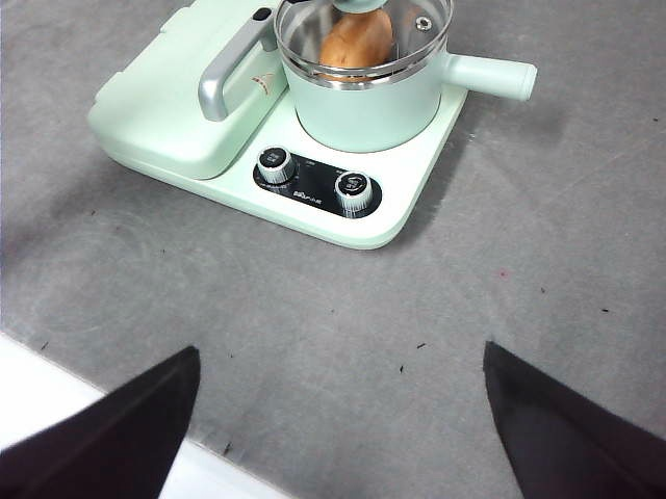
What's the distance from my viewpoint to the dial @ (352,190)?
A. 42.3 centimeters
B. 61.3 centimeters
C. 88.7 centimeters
A

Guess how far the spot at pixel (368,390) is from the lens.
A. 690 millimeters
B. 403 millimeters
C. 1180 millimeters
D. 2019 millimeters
B

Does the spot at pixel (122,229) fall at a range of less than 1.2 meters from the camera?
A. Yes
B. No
A

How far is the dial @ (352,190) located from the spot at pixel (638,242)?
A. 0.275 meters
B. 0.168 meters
A

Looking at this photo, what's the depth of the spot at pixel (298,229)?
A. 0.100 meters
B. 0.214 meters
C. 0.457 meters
C

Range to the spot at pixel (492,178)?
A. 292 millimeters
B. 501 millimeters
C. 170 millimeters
B

